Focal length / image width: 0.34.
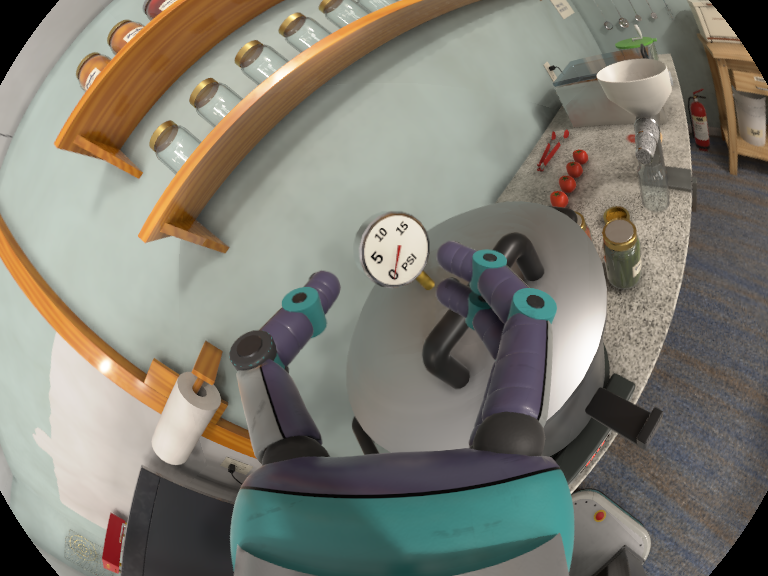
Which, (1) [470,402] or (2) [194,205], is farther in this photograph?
(2) [194,205]

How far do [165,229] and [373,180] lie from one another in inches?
20.48

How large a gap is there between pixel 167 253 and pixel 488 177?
3.328 feet

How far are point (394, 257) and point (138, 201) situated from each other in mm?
689

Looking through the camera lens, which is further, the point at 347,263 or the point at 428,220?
the point at 428,220

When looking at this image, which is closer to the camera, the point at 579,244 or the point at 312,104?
the point at 579,244

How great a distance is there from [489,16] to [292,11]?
2.733 feet

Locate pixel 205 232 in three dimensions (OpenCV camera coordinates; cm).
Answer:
(-41.2, -12.8, 49.7)

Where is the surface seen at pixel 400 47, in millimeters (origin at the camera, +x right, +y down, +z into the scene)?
(51, -744, 566)

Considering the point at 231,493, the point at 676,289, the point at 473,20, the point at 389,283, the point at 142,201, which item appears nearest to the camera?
the point at 389,283

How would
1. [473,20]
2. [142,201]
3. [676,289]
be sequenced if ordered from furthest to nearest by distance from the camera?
1. [473,20]
2. [142,201]
3. [676,289]

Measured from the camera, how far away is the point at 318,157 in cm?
59.4

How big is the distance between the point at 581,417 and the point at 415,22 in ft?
3.301

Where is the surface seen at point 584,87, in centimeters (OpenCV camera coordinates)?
(70.3, -70.3, 52.7)

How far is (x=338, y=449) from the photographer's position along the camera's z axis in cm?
88.3

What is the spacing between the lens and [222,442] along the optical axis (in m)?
0.637

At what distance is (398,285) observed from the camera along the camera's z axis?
0.760 feet

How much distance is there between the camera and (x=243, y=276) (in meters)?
0.601

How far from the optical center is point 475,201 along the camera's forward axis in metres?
0.819

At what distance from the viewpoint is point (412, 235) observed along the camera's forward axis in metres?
0.223

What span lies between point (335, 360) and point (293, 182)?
523 mm

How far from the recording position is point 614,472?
593 mm

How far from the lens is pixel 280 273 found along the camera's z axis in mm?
639
